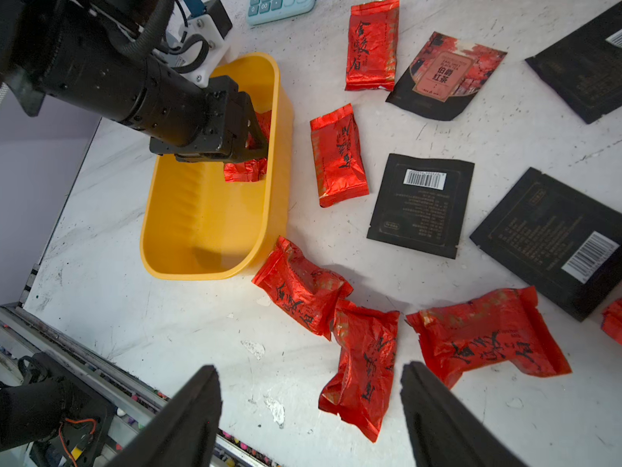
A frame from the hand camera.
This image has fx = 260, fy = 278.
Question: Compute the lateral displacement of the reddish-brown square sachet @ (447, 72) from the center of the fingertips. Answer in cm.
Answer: Right by 14.1 centimeters.

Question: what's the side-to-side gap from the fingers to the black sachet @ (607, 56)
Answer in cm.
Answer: Right by 25.3 centimeters.

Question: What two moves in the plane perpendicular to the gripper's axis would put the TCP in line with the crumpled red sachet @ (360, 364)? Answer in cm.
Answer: Right by 3.9 centimeters; down by 9.3 centimeters.

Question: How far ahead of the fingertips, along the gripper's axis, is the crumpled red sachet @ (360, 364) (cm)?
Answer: 7.7 centimeters.

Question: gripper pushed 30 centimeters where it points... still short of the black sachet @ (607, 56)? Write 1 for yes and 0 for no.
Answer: 0

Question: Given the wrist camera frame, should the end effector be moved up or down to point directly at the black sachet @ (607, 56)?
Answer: Up.

